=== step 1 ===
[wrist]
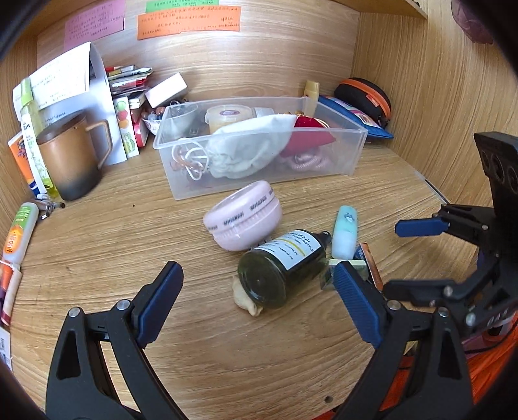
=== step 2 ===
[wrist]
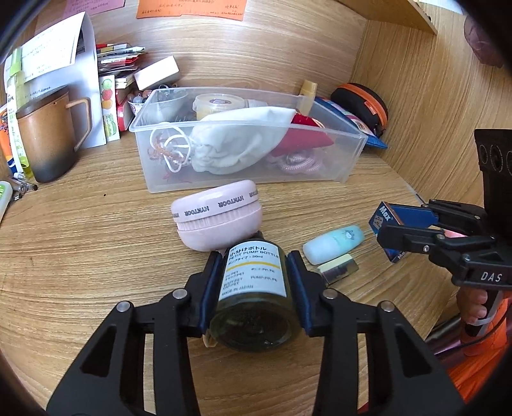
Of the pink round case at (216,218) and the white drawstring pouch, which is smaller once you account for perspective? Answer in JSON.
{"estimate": "pink round case"}
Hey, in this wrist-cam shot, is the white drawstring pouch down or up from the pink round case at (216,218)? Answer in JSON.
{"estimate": "up"}
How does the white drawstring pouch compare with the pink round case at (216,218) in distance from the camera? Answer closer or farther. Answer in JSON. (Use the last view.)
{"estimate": "farther"}
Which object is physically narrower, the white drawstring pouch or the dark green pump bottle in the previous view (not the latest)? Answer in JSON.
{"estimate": "dark green pump bottle"}
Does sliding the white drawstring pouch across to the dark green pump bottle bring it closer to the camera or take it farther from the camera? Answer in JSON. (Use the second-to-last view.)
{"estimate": "closer"}
